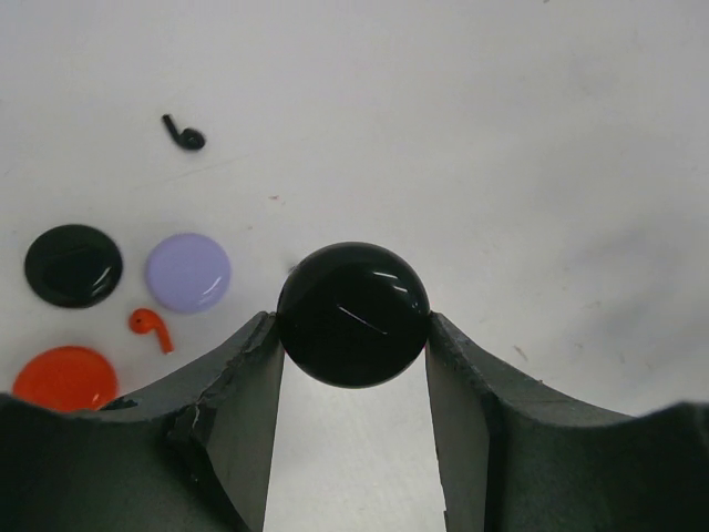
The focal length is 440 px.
Compare the depth of the spot at pixel [178, 511] and the spot at pixel [236, 503]; which is closer to the camera?
A) the spot at pixel [236, 503]
B) the spot at pixel [178, 511]
B) the spot at pixel [178, 511]
The spot at pixel [223, 120] — depth?
A) 61.4 cm
B) 7.3 cm
C) 14.8 cm
D) 30.2 cm
D) 30.2 cm
Which is at a greater distance from the camera, the spot at pixel [554, 132] or the spot at pixel [64, 196]?
A) the spot at pixel [554, 132]
B) the spot at pixel [64, 196]
A) the spot at pixel [554, 132]
Find the distance between the spot at pixel [511, 20] and the camera.
A) 78.8 cm
B) 154.1 cm
C) 40.3 cm
C) 40.3 cm
